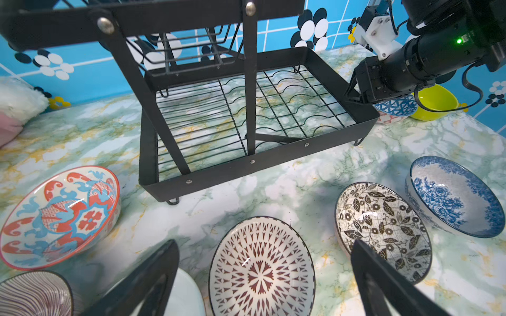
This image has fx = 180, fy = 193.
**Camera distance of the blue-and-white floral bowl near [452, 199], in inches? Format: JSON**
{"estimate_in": 11.9}

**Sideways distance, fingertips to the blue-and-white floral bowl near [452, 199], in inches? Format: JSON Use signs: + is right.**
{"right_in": 12.8}

